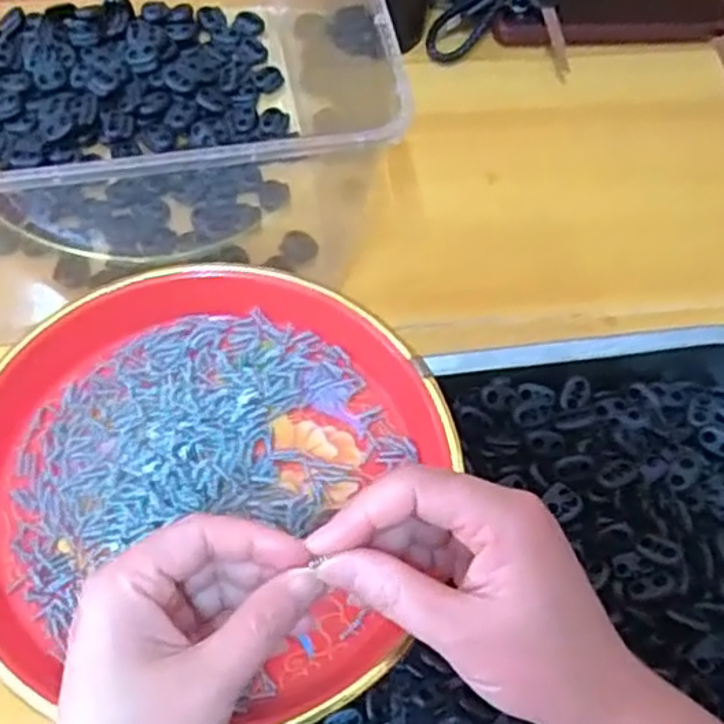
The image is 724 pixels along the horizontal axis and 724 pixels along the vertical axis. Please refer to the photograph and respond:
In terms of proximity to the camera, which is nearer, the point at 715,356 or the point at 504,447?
the point at 504,447

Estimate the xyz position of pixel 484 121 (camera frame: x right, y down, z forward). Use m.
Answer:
(0.084, -0.166, 0.588)

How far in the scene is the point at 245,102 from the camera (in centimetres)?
56.7

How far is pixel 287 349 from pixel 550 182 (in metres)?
0.255

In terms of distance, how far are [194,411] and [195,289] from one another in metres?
0.068

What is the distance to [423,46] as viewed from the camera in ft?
2.011

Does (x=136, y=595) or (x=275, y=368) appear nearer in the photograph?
(x=136, y=595)

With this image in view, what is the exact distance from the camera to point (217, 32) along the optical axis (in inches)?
24.29

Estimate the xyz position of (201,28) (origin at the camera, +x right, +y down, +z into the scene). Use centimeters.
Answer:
(-11.9, -24.3, 61.4)

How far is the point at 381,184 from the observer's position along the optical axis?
1.783 ft

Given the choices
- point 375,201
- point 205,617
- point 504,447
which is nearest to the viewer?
point 205,617

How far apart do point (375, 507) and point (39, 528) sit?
0.175 m

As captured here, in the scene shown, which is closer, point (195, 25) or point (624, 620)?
point (624, 620)

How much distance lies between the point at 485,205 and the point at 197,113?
201 millimetres

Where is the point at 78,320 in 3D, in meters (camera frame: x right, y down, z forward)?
(-0.138, -0.020, 0.390)

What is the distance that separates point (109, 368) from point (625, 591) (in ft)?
0.884

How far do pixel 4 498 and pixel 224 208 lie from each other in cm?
23.2

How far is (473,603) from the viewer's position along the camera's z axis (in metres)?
0.265

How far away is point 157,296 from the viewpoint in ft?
1.340

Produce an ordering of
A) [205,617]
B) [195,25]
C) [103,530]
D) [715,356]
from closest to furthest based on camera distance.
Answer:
[205,617] → [103,530] → [715,356] → [195,25]

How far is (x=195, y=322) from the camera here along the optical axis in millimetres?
418

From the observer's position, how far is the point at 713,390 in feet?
1.463

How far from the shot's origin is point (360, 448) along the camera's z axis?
0.385 meters
